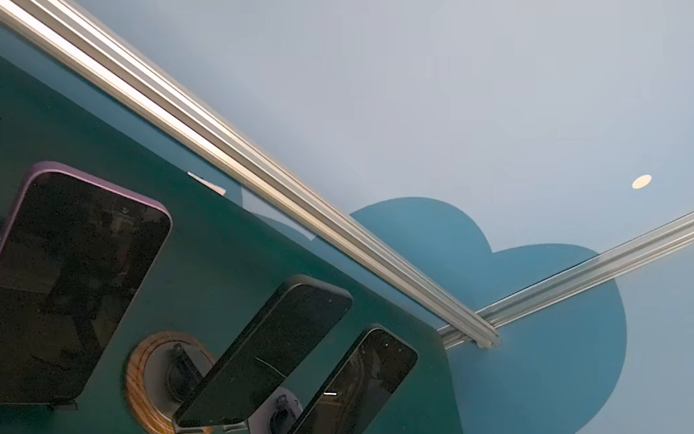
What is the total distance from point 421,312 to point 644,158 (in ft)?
1.318

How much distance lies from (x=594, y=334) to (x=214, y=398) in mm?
701

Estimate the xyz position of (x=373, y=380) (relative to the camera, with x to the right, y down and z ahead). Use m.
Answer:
(0.024, 0.136, 0.374)

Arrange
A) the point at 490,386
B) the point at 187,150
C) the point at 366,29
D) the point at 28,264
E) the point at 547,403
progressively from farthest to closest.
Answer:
the point at 490,386, the point at 547,403, the point at 187,150, the point at 366,29, the point at 28,264

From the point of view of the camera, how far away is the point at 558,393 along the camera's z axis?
739mm

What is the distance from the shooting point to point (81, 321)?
0.829 feet

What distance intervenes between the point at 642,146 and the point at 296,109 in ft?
1.466

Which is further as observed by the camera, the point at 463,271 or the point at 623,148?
the point at 463,271

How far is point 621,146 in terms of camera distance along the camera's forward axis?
594mm

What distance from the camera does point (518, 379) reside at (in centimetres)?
79.0

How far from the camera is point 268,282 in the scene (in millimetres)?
527

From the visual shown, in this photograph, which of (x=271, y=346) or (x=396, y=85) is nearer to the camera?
(x=271, y=346)

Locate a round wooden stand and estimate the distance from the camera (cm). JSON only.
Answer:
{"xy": [150, 390], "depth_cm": 33.3}

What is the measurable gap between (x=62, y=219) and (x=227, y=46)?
254mm

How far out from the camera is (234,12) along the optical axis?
41.7cm

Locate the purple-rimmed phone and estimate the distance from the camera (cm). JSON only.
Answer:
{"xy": [54, 286], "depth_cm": 23.5}

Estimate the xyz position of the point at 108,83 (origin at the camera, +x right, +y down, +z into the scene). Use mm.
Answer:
(-190, -93, 393)

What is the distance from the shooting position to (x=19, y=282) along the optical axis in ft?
0.740

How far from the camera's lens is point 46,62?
0.416 meters
